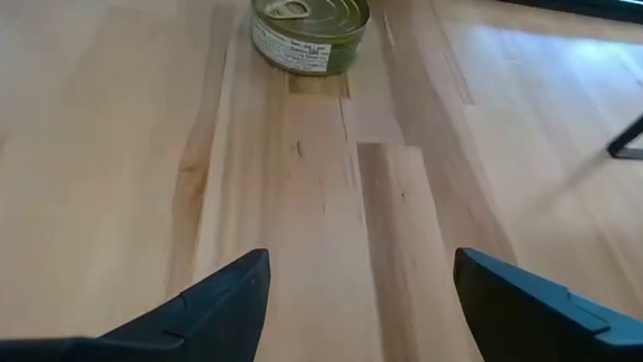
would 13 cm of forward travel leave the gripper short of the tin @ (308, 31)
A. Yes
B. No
A
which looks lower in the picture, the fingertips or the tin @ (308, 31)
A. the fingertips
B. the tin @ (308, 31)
A
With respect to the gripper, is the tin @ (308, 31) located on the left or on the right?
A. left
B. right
A
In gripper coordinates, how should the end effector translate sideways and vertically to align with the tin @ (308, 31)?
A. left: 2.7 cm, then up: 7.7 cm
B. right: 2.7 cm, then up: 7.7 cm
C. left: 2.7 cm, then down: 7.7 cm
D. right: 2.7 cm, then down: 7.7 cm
A
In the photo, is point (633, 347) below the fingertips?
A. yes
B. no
A
